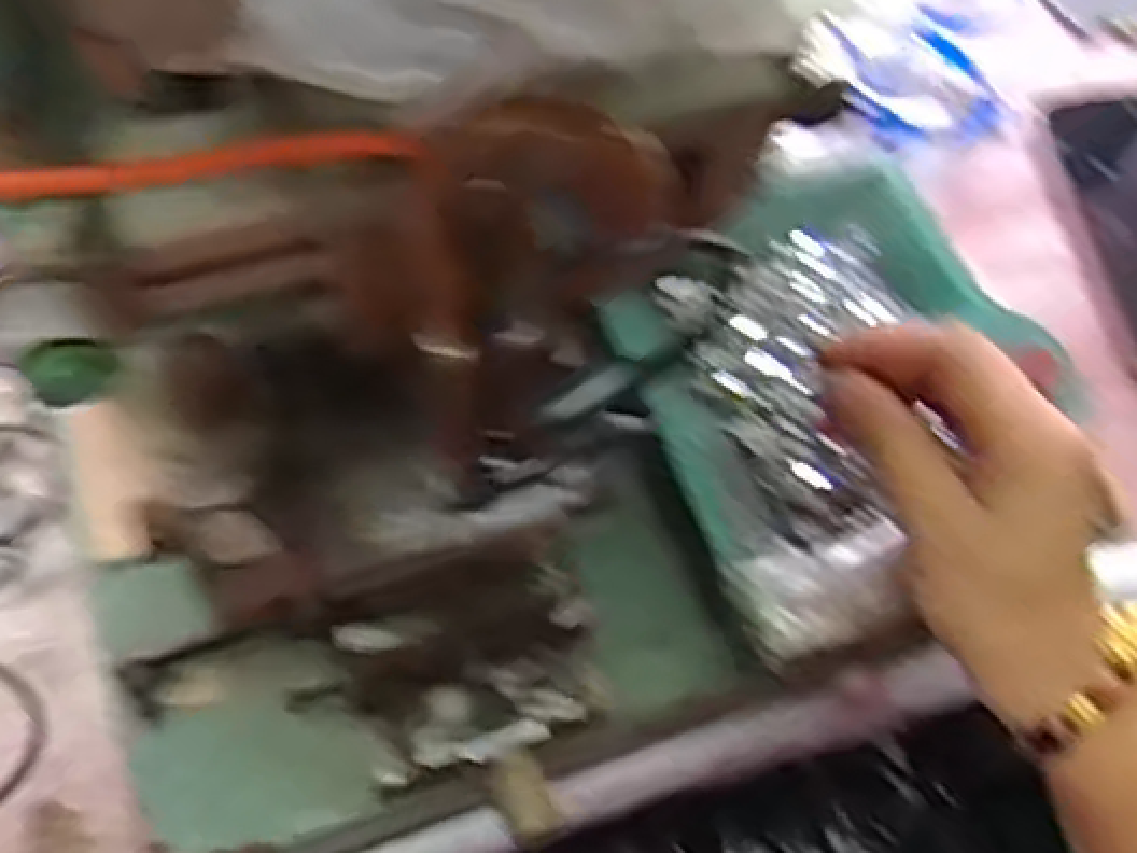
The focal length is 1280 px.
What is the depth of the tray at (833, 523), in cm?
49.8
